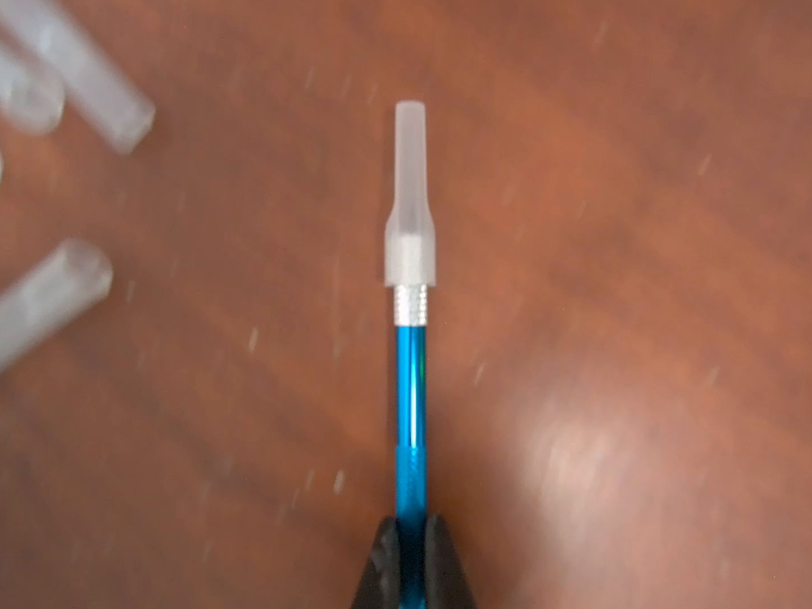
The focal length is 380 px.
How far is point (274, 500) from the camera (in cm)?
10.2
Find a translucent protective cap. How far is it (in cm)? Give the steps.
Position in the image: (409, 226)
Edges: (410, 101), (410, 284)
Span in the image = 284 - 101 = 183 px
Real span: about 4.5 cm
Distance = focal length * real span / span in the image = 380 * 4.5 / 183 = 9.3 cm
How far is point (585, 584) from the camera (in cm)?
9.8
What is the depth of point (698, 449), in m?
0.098
